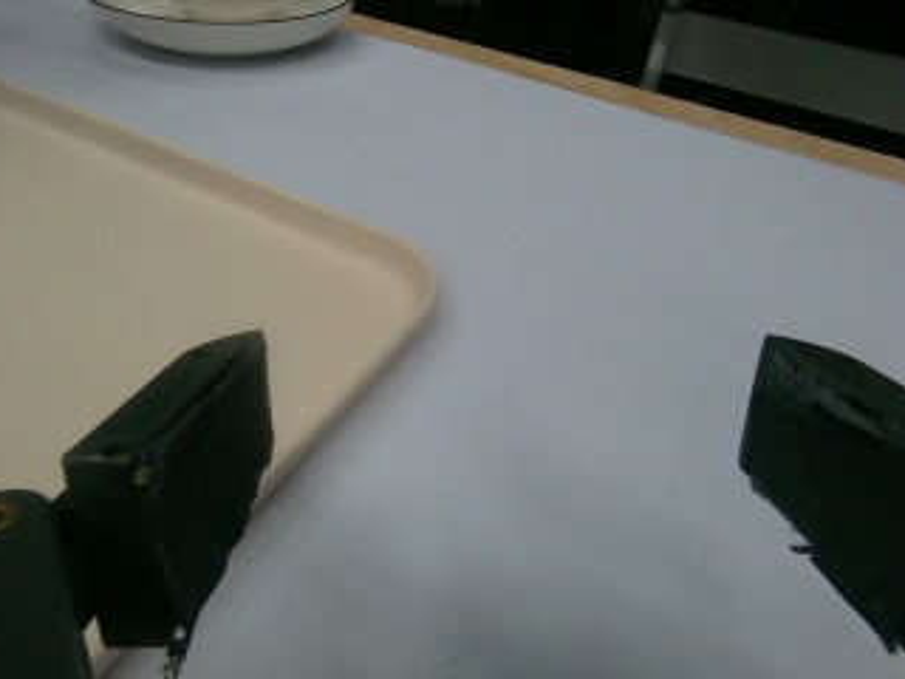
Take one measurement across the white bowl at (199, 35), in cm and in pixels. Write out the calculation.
Physical span ≈ 13.0 cm
Opposite edges: (117, 28), (332, 28)
Apparent span = 332 - 117 = 215 px
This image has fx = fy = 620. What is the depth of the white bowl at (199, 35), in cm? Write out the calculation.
Depth = focal length * physical span / apparent span = 620 * 13.0 / 215 = 37.5 cm
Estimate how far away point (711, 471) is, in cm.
19.0
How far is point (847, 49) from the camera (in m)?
1.349
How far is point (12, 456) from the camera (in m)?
0.171
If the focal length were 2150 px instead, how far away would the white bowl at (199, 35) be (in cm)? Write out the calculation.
Depth = focal length * physical span / apparent span = 2150 * 13.0 / 215 = 130.0 cm
